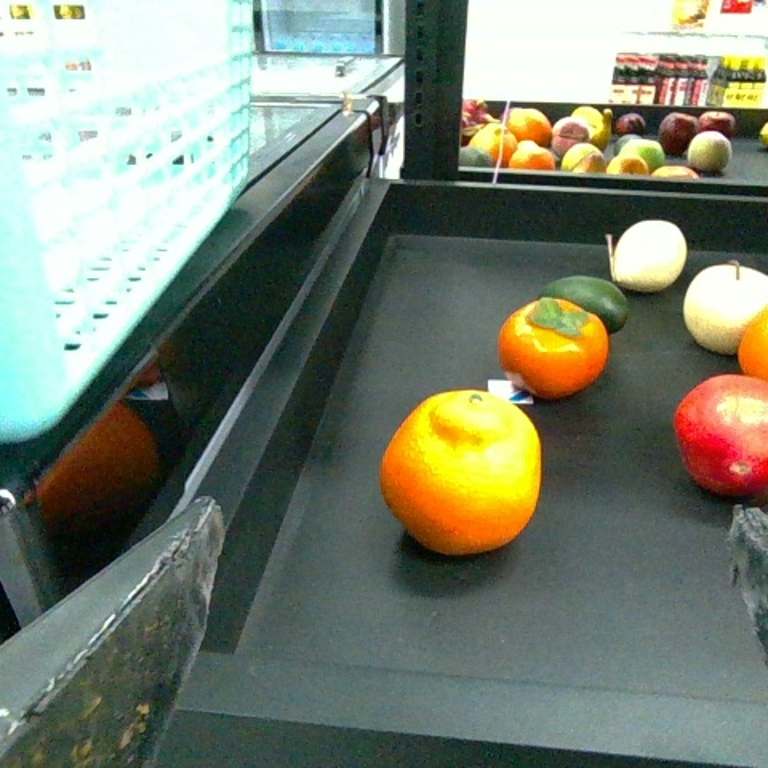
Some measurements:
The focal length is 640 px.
> need width of the orange at 463,469
(in m) Round it.
0.10 m.
> camera to the teal basket at 69,208 distance pls
(in m) Round it.
0.22 m.
> What's the camera's distance to the orange at 463,469, in m? Round it.
0.37 m.
